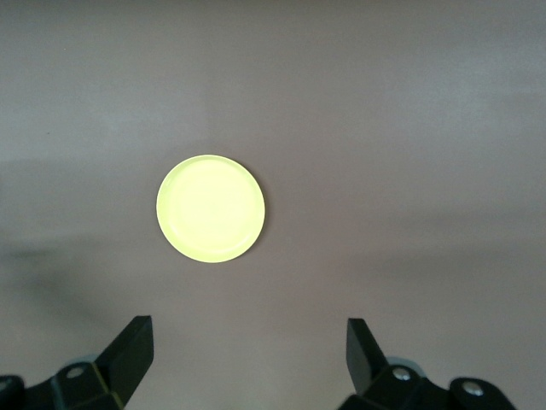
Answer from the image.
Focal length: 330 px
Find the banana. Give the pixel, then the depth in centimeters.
not in this picture

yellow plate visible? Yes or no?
yes

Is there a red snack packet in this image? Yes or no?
no

